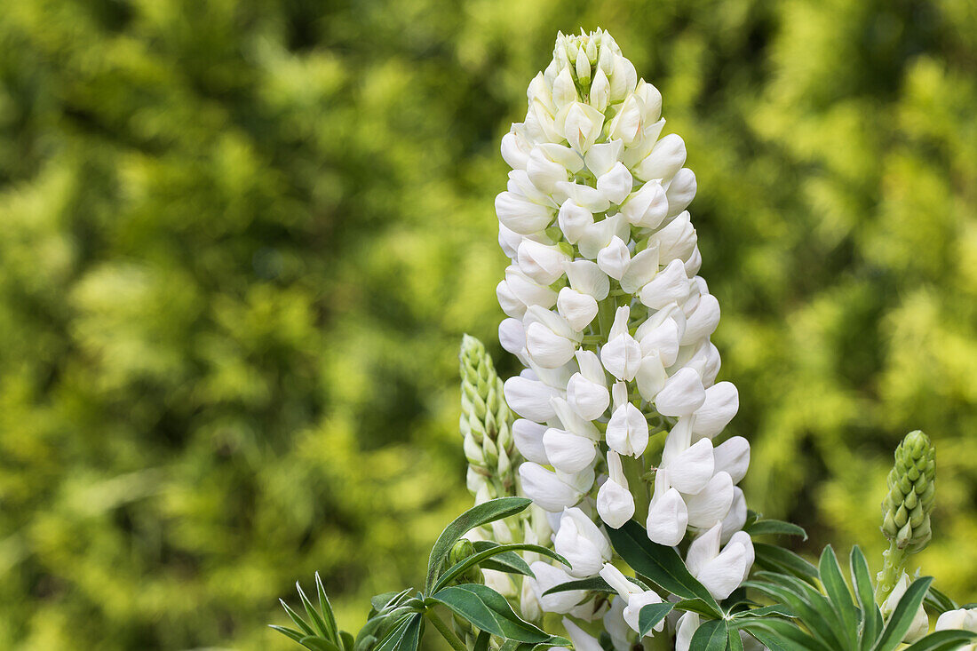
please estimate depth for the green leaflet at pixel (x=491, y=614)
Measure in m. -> ~0.279 meters
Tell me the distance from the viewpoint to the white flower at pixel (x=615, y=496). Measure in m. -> ~0.284 meters
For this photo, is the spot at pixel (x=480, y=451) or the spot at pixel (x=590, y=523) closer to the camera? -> The spot at pixel (x=590, y=523)
